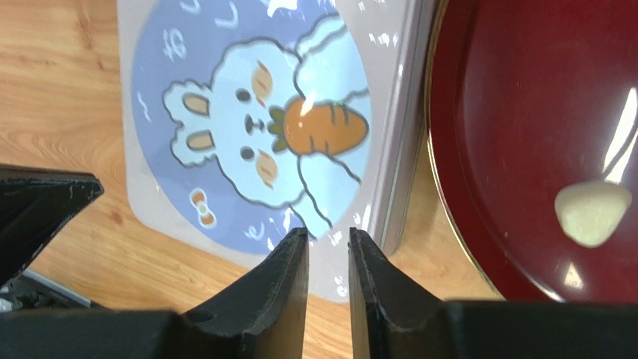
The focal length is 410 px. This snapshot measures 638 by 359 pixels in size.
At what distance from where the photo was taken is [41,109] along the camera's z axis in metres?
0.42

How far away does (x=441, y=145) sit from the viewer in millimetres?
227

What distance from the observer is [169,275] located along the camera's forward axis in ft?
1.26

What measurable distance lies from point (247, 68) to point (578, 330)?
0.21 meters

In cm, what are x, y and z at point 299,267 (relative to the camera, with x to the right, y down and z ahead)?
(-0.5, 2.4, 11.0)

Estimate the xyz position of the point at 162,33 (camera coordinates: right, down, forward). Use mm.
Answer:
(-89, -83, 239)

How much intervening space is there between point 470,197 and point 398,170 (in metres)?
0.06

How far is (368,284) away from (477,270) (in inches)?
6.25

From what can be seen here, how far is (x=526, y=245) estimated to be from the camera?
0.23 m

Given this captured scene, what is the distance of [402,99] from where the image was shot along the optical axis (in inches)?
7.48

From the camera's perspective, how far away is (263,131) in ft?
0.73

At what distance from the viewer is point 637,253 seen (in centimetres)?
20.5

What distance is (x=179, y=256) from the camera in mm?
372

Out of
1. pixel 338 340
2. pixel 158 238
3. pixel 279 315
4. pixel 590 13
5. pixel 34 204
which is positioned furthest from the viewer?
pixel 158 238

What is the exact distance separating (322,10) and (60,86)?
0.32 m

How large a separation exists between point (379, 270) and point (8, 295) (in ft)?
1.90

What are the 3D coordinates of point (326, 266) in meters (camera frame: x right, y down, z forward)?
(0.004, 0.047, 0.221)

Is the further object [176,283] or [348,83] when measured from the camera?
[176,283]

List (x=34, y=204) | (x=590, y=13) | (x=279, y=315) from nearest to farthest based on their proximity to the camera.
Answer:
(x=279, y=315), (x=590, y=13), (x=34, y=204)

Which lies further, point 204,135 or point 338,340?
point 338,340

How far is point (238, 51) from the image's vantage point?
8.61 inches

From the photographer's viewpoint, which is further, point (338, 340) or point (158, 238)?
point (158, 238)

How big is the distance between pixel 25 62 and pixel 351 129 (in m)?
0.38
